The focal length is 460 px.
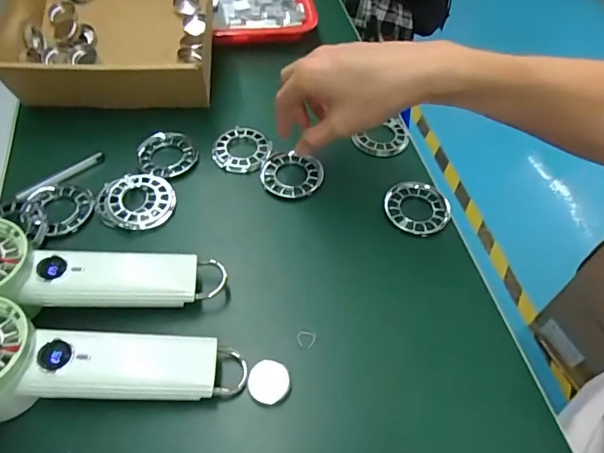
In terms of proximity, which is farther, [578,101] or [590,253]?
[590,253]

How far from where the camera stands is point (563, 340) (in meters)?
1.051

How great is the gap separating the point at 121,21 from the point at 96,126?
0.138 meters

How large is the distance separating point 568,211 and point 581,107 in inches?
26.88

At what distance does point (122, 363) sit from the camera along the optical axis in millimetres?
300

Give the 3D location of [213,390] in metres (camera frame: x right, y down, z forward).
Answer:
(-0.059, 0.110, 0.309)

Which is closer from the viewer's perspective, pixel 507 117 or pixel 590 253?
pixel 507 117

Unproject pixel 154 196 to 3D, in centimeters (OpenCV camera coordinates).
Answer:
(-13.2, -2.7, 41.3)

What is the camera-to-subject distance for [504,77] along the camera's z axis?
1.055ft

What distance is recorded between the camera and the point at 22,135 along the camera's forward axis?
0.482m

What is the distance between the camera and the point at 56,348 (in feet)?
0.962

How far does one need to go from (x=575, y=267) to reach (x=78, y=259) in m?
0.950

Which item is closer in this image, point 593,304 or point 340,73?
point 340,73

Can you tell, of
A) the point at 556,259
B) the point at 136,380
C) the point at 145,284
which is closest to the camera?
the point at 136,380

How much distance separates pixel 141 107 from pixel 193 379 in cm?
30.6

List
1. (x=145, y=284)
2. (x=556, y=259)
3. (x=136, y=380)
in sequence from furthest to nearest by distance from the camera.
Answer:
1. (x=556, y=259)
2. (x=145, y=284)
3. (x=136, y=380)

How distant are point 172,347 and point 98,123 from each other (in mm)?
293

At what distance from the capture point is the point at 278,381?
323 millimetres

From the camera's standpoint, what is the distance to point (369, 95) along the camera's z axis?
0.336 metres

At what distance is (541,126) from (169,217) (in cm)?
31.1

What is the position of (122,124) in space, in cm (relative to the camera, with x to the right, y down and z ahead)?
(-19.2, -10.9, 49.2)

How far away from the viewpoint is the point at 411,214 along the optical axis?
1.386ft

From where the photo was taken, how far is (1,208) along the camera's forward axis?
1.283 ft
